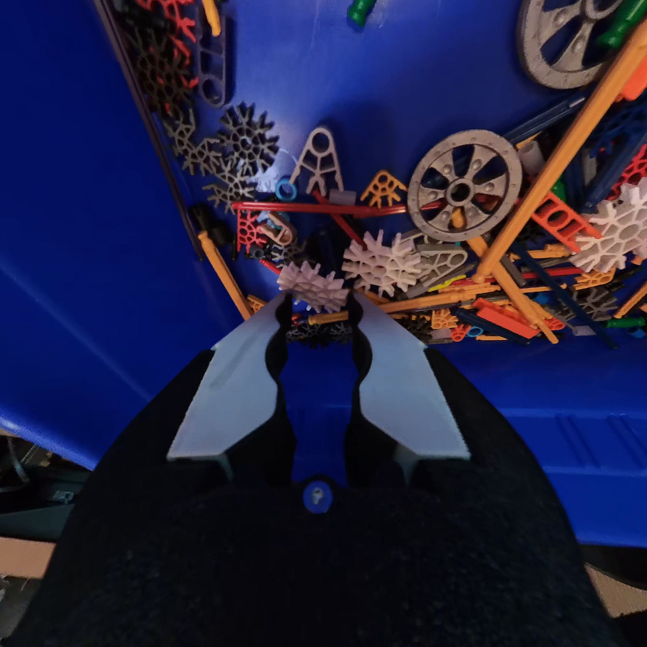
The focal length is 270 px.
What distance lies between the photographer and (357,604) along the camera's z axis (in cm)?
3.9

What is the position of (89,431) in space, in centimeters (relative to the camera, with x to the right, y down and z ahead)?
(-7.3, 3.4, 8.5)

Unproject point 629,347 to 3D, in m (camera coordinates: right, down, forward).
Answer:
(0.173, 0.014, 0.153)

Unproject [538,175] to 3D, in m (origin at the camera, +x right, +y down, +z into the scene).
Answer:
(0.078, -0.054, 0.099)

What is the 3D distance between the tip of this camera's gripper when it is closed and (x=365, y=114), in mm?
82

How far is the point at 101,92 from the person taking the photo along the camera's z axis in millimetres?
83

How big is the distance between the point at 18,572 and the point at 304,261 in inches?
19.18

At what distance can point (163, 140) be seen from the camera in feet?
0.35

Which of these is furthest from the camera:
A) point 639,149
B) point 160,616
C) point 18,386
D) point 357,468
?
point 357,468

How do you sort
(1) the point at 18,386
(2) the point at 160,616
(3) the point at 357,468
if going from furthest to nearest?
1. (3) the point at 357,468
2. (1) the point at 18,386
3. (2) the point at 160,616

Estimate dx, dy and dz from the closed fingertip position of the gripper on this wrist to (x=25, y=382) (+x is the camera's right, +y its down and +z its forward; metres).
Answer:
(-0.076, 0.030, -0.083)

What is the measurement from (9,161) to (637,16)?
0.16 metres

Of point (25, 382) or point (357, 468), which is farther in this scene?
point (357, 468)

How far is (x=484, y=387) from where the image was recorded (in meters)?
0.15

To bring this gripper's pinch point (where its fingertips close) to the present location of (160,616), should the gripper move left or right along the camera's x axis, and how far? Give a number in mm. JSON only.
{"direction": "left", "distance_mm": 23}

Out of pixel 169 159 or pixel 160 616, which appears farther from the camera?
pixel 169 159

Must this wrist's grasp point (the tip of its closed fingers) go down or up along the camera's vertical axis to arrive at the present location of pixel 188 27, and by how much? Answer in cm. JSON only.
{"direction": "up", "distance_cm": 7.7}

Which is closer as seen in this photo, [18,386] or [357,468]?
[18,386]

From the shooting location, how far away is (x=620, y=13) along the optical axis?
7.4 cm

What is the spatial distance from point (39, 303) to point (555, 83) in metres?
0.16

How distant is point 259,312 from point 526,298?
0.446 feet

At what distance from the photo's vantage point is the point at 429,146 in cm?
10.3

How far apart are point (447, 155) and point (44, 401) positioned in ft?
0.48

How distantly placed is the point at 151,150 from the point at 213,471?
0.11 m

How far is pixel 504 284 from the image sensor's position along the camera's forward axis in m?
0.13

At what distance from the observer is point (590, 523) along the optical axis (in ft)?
0.37

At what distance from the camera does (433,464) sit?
0.06 metres
